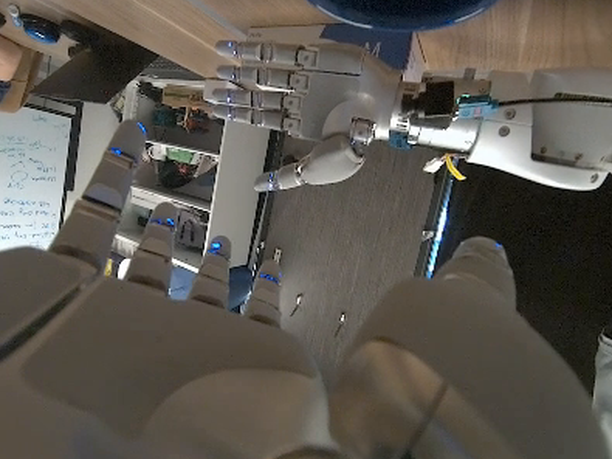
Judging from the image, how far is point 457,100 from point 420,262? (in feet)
5.2
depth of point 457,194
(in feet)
5.2
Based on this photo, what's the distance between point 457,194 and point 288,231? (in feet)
3.0
